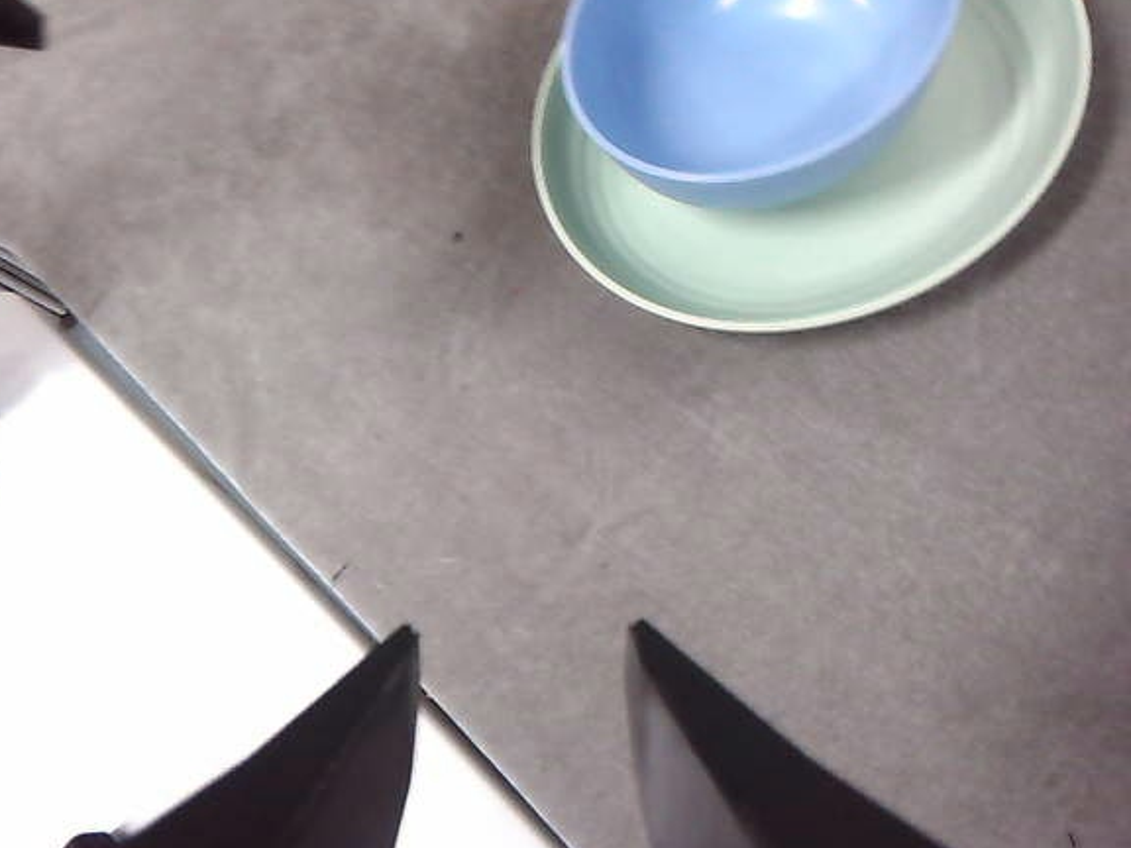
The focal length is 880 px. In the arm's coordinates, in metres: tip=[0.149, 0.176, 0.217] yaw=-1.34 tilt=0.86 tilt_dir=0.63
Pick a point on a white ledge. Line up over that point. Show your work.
White ledge: at (112, 621)
Where the gripper would land: (759, 748)
Gap right in the picture ≈ -0.272 m
Gap up in the picture ≈ 0.056 m
Picture right, in the arm's axes = (cos(yaw), sin(yaw)) = (cos(-1.34), sin(-1.34)) = (0.229, -0.973)
Picture up, in the arm's axes = (-sin(yaw), cos(yaw)) = (0.973, 0.229)
Move = gap right * picture right + gap up * picture up = -0.272 * (0.229, -0.973) + 0.056 * (0.973, 0.229) = (-0.008, 0.277) m
New position = tip + move = (0.149, 0.176) + (-0.008, 0.277) = (0.141, 0.453) m
Length of the move = sqrt((-0.008)^2 + 0.277^2) = 0.277 m
Lined up already (within 0.02 m)? 0.277 >= 0.02, so no
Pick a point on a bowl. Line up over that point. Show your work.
Bowl: at (758, 69)
Where the gripper would land: (759, 748)
Gap right in the picture ≈ 0.026 m
Gap up in the picture ≈ 0.257 m
Picture right, in the arm's axes = (cos(yaw), sin(yaw)) = (cos(-1.34), sin(-1.34)) = (0.229, -0.973)
Picture up, in the arm's axes = (-sin(yaw), cos(yaw)) = (0.973, 0.229)
Move = gap right * picture right + gap up * picture up = 0.026 * (0.229, -0.973) + 0.257 * (0.973, 0.229) = (0.256, 0.034) m
New position = tip + move = (0.149, 0.176) + (0.256, 0.034) = (0.405, 0.210) m
Length of the move = sqrt(0.256^2 + 0.034^2) = 0.258 m
Lined up already (within 0.02 m)? 0.258 >= 0.02, so no
